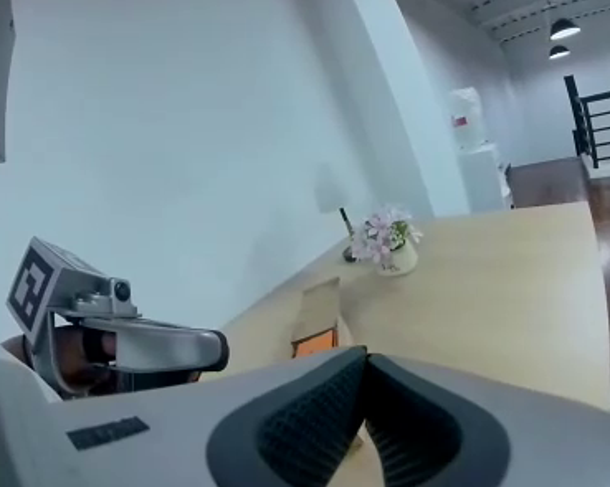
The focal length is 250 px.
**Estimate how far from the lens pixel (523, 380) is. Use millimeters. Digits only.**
238

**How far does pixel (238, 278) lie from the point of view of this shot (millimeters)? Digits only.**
961

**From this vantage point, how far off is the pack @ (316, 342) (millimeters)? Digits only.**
458

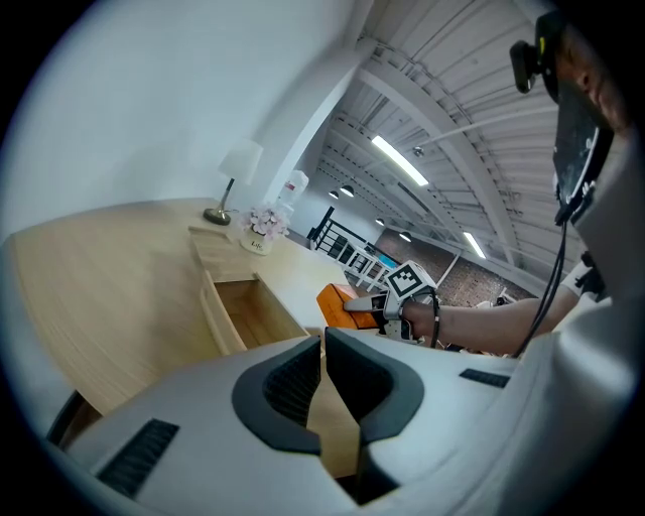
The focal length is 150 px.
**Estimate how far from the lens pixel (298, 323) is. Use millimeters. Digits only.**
255

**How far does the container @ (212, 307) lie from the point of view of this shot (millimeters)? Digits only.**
210

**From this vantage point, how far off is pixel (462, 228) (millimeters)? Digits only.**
3347

